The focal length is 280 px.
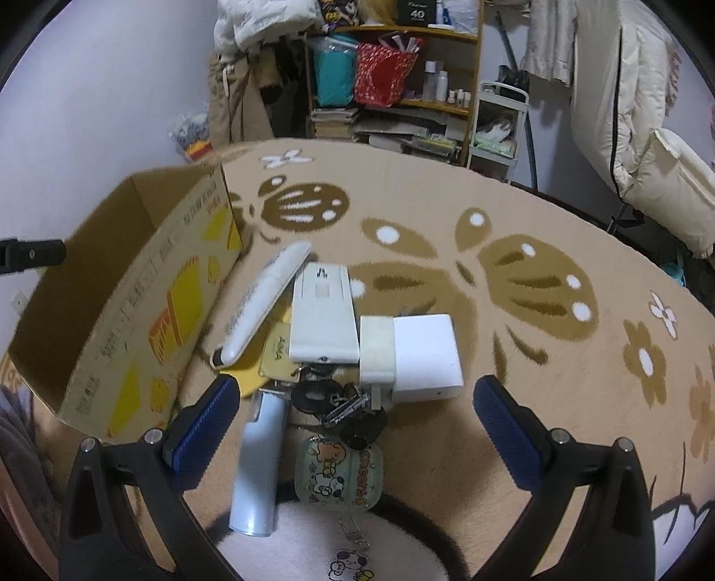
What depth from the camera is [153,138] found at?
0.835 m

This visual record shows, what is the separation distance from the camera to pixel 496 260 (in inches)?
10.86

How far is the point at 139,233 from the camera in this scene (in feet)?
0.878

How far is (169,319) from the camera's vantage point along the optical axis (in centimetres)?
17.8

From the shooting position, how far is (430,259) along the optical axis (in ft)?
0.918

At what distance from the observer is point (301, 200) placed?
0.345 meters

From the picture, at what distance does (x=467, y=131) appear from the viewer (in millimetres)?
847

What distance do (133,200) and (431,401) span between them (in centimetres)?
37.8

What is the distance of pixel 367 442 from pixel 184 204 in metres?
0.208

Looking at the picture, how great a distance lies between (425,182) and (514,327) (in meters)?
0.262

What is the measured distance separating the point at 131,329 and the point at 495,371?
0.272m

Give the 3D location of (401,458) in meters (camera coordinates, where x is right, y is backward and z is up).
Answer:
(0.031, -0.164, -0.111)

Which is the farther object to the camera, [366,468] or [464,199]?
[464,199]

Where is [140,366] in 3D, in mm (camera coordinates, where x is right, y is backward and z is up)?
(-151, -146, -49)

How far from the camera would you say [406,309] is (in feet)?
0.795

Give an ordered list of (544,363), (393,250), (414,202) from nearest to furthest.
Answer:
(544,363)
(393,250)
(414,202)

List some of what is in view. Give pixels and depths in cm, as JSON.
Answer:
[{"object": "rug", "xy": [514, 290], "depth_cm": 25.0}]

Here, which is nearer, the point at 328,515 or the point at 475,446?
the point at 328,515
